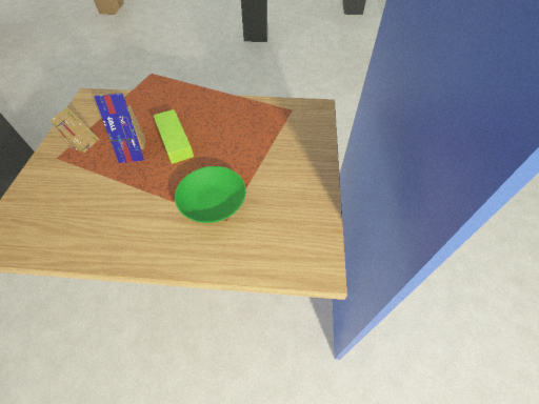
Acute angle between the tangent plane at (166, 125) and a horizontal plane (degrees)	0
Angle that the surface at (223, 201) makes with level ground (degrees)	0
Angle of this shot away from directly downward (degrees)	35
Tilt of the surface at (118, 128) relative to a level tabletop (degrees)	71
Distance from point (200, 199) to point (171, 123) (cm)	24.7
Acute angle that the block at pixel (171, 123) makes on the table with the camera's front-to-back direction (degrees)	24
